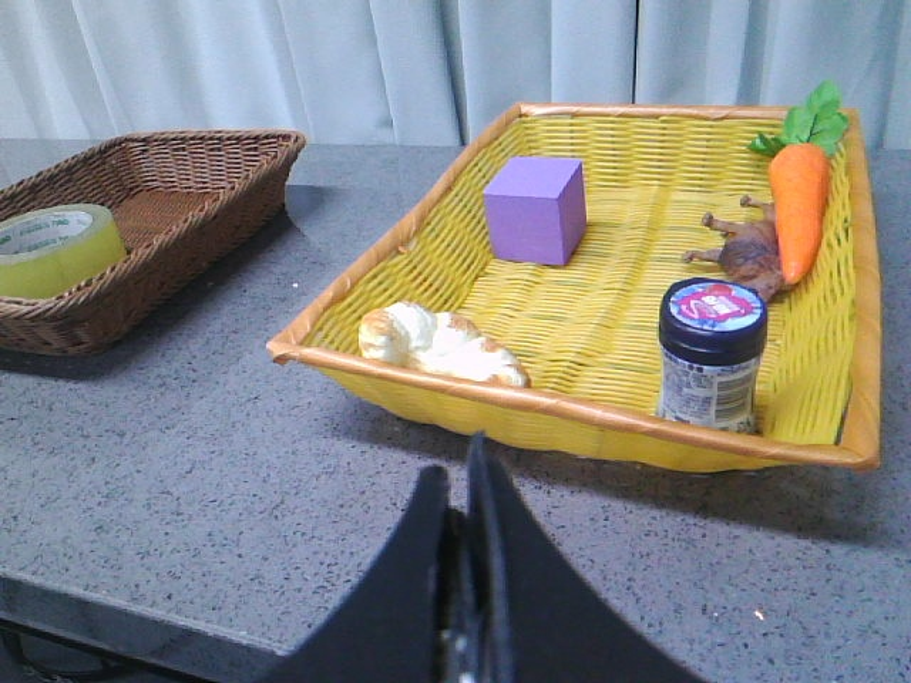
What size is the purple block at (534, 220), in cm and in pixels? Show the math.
Actual size ≈ 8.3 cm
Edge pixels: (534, 157), (534, 262)
Size in pixels = 262 − 157 = 105 px
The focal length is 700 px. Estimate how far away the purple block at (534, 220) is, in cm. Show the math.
Depth = focal length × actual size ÷ size in pixels = 700 × 8.3 ÷ 105 = 55.3 cm
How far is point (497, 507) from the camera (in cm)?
9.4
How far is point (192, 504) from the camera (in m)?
0.377
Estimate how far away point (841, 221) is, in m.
0.432
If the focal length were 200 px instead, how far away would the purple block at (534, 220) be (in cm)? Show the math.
Depth = focal length × actual size ÷ size in pixels = 200 × 8.3 ÷ 105 = 15.8 cm
